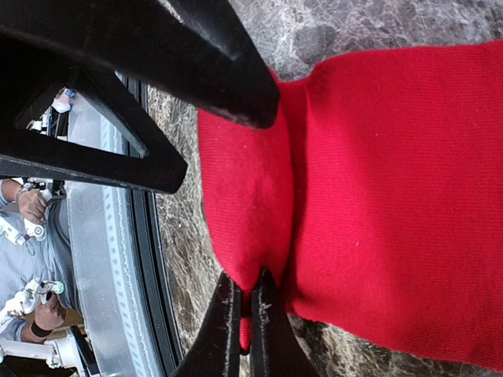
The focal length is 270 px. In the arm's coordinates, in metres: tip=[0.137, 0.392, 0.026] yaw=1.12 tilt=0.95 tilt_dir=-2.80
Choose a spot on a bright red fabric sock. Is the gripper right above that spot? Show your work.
Bright red fabric sock: pixel (377, 173)
Going straight down, the gripper lands at: (268, 277)
Offset right in the image ≈ 0.037 m
Offset up in the image ≈ 0.034 m
Image right, in the arm's axes = (cos(yaw), sin(yaw)) = (cos(1.12), sin(1.12)) = (0.436, 0.900)
Image up, in the arm's axes = (-sin(yaw), cos(yaw)) = (-0.900, 0.436)
Move = offset right · image right + offset up · image up = 0.037 · (0.436, 0.900) + 0.034 · (-0.900, 0.436) = (-0.014, 0.048) m
New position = tip + move = (0.137, 0.392) + (-0.014, 0.048) = (0.123, 0.440) m
Length of the move = √((-0.014)² + 0.048²) = 0.050 m
Lined up (within 0.02 m)? 0.050 ≥ 0.02, so no
